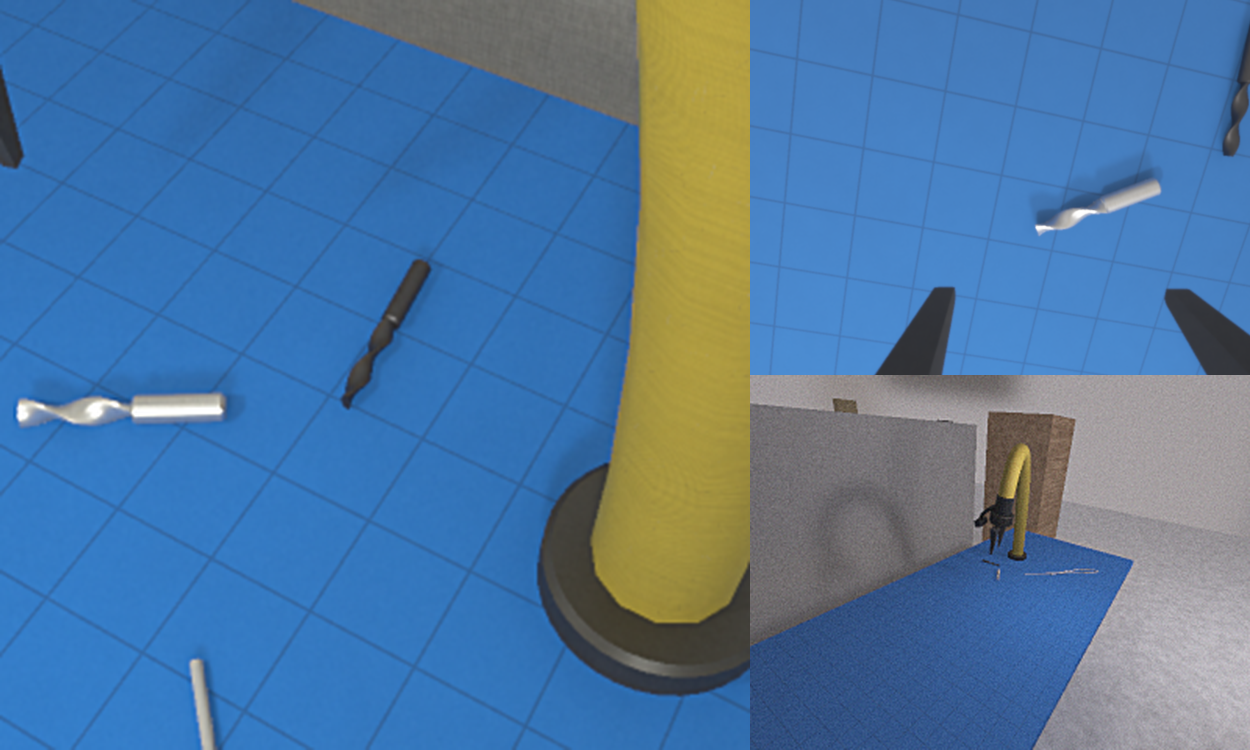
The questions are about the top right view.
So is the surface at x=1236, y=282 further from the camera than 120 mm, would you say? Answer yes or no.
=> Yes
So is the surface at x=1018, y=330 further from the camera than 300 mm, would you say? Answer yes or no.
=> No
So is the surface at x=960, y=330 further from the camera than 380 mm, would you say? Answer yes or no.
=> No
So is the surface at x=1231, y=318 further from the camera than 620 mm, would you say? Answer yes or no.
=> No
